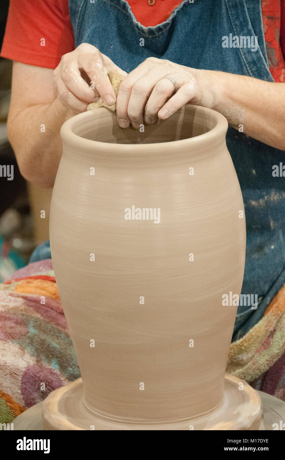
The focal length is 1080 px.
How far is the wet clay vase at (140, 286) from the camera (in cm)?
129.3
